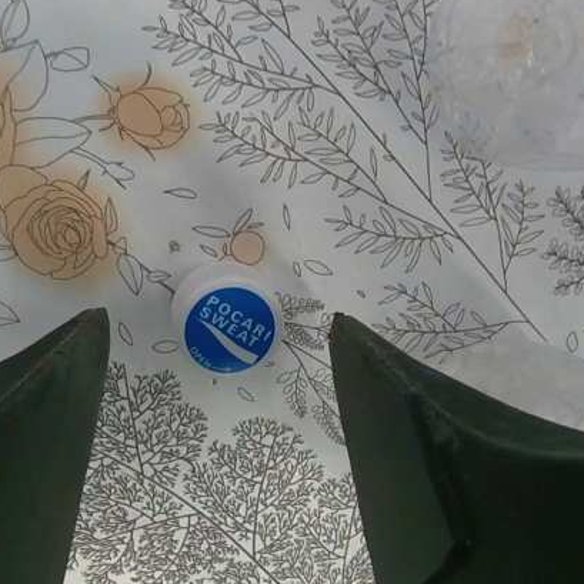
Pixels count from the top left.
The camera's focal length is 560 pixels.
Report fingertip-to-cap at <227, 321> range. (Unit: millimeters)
3 millimetres
